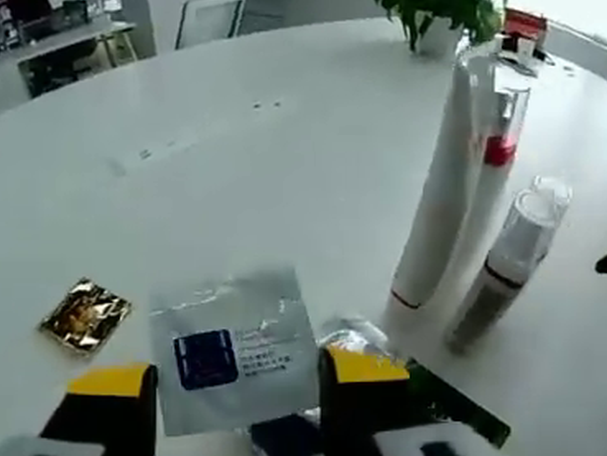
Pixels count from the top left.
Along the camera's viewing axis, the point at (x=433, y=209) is 16.9 centimeters out.
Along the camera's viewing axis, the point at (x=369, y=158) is 41.5 centimeters out.
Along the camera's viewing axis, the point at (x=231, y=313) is 13.0 centimeters out.
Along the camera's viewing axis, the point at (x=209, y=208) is 33.9 centimeters out.
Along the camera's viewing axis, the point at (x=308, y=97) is 56.5 centimeters out.
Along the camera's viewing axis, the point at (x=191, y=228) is 31.8 centimeters out.
